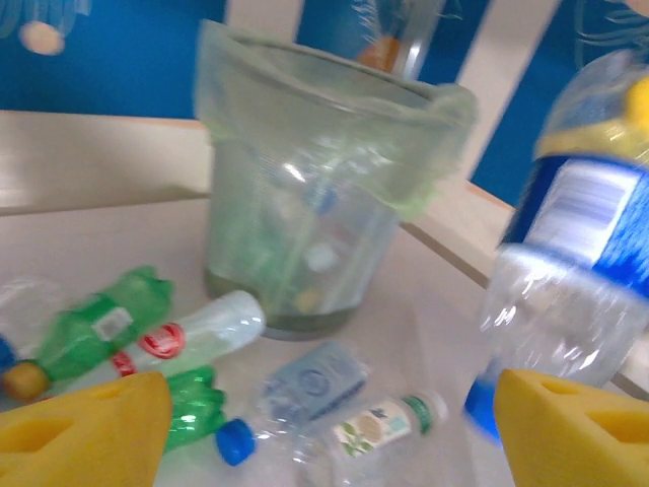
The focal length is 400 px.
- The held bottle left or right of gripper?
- right
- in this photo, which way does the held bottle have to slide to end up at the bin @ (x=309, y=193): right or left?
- left
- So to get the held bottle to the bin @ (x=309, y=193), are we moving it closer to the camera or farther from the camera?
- farther
